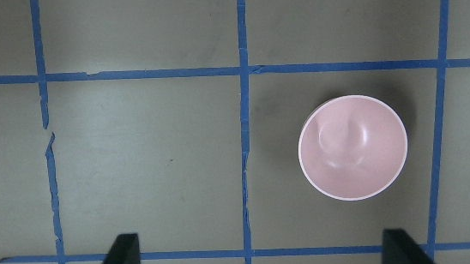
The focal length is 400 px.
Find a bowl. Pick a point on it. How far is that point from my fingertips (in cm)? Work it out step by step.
Where the fingertips would meet: at (258, 240), depth ≈ 16.0 cm
Bowl: at (353, 142), depth ≈ 48.2 cm
Forward = object depth - fingertip depth = 48.2 - 16.0 = 32.2 cm
Right of the fingertips ≈ 13.9 cm
Down from the fingertips ≈ -0.3 cm
Distance = sqrt(forward^2 + right^2 + down^2) = sqrt(32.2^2 + 13.9^2 + (-0.3)^2) = 35.1 cm
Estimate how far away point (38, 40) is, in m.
0.468
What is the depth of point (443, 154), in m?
0.488
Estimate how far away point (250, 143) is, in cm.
48.7
